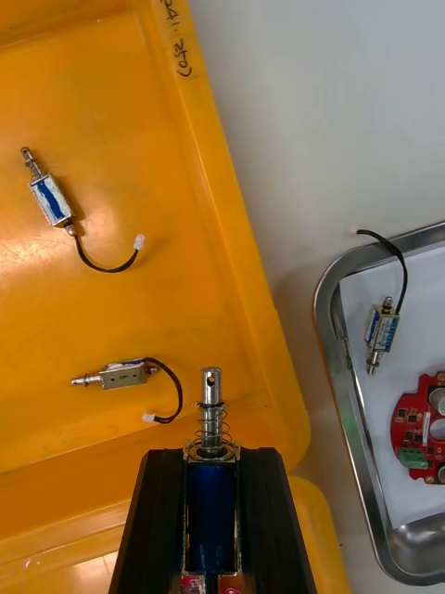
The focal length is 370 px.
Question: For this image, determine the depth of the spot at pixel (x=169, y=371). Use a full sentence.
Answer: The camera is separated from the spot at pixel (x=169, y=371) by 24.4 centimetres.

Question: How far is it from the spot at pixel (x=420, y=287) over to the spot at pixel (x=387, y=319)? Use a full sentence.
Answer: The spot at pixel (x=420, y=287) and the spot at pixel (x=387, y=319) are 4.4 centimetres apart.

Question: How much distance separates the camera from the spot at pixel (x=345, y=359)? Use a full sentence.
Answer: Along the camera's viewing axis, the spot at pixel (x=345, y=359) is 24.8 centimetres out.

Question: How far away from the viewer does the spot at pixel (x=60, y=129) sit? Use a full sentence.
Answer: Measured from the camera, the spot at pixel (x=60, y=129) is 23.3 centimetres away.

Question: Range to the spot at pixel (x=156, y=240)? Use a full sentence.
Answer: Seen from the camera, the spot at pixel (x=156, y=240) lies at a depth of 24.7 centimetres.

